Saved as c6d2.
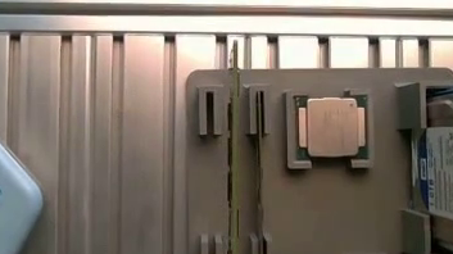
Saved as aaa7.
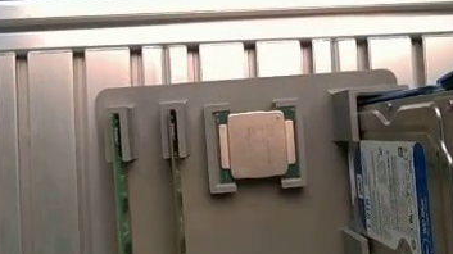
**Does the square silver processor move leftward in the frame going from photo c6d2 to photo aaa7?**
Yes.

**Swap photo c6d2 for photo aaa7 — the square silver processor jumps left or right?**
Left.

